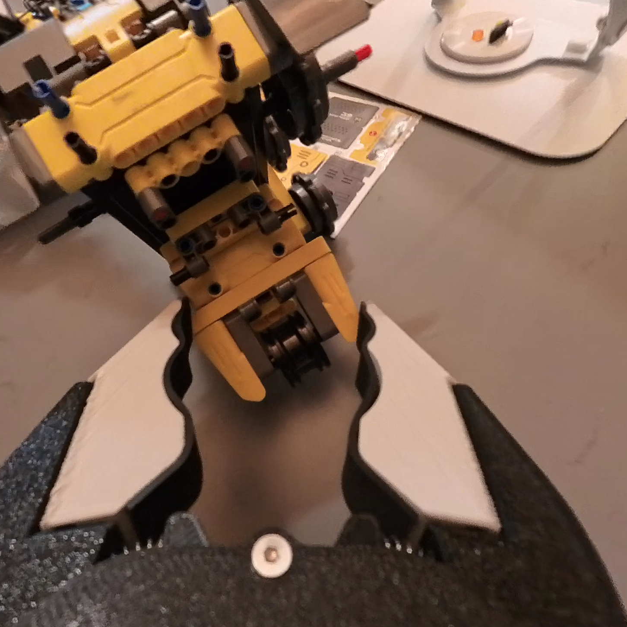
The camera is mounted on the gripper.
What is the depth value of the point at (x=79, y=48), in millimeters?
107 millimeters
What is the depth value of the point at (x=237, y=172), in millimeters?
111 millimeters
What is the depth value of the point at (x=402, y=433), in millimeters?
77 millimeters
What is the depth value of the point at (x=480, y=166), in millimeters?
242 millimeters
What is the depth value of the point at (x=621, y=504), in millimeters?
145 millimeters
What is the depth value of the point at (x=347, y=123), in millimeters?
275 millimeters
